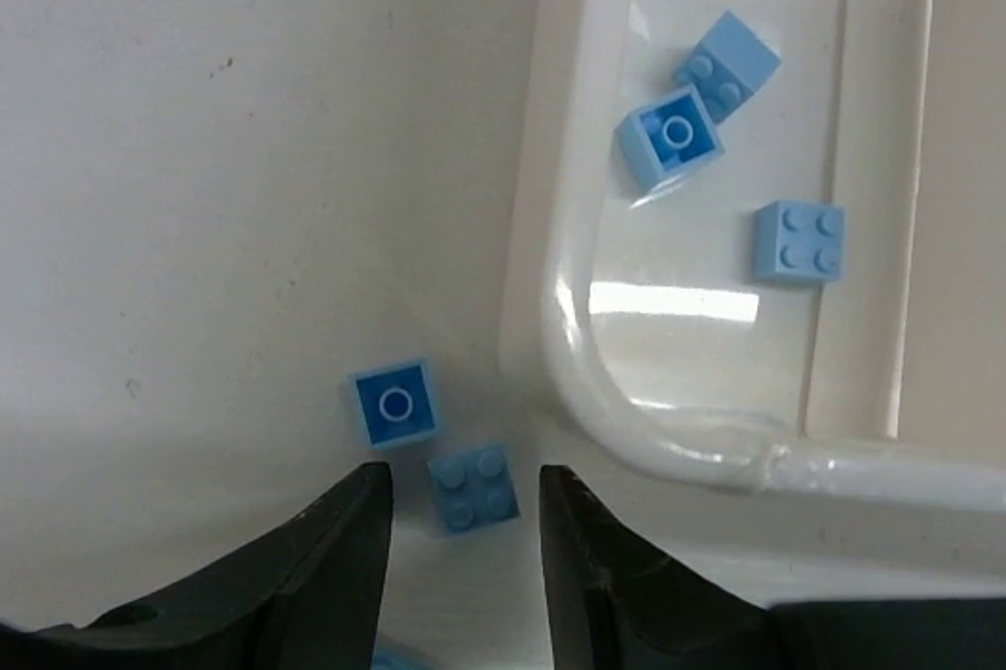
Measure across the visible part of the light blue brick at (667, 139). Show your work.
Physical size ~ 1.9 cm
Edges: (627, 159), (709, 119)
Size in the image = sqrt((709 - 627)**2 + (159 - 119)**2) = 91 px
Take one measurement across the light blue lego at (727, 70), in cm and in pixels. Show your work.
Physical size ~ 1.5 cm
Edges: (700, 43), (751, 94)
Size in the image = sqrt((751 - 700)**2 + (94 - 43)**2) = 72 px
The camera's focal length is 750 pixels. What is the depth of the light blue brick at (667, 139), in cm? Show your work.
Distance = focal length * physical size / size in the image = 750 * 1.9 / 91 = 15.7 cm
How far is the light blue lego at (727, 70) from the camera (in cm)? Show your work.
Distance = focal length * physical size / size in the image = 750 * 1.5 / 72 = 15.6 cm
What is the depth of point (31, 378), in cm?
14.1
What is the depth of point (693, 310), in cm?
16.6
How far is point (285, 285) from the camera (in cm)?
15.1
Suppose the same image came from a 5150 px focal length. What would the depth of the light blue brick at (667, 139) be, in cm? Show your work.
Distance = focal length * physical size / size in the image = 5150 * 1.9 / 91 = 107.5 cm
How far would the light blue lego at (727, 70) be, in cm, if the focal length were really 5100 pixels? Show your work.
Distance = focal length * physical size / size in the image = 5100 * 1.5 / 72 = 106.2 cm
